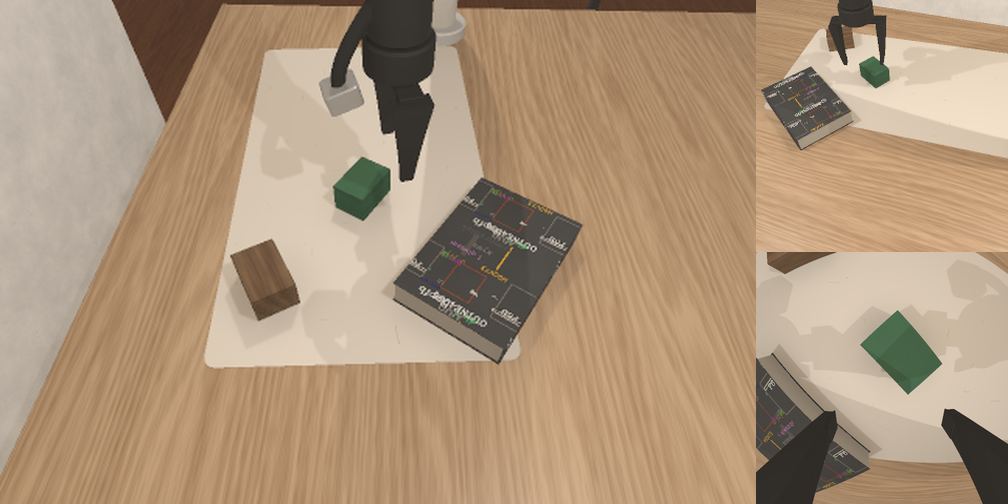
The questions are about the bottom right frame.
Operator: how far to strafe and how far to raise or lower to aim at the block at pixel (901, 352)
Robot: 0.4 inches to the right, 1.6 inches up.
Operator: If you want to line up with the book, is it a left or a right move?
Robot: Left.
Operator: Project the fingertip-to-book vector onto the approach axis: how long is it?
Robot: 1.7 inches.
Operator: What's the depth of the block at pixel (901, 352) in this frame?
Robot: 4.9 inches.
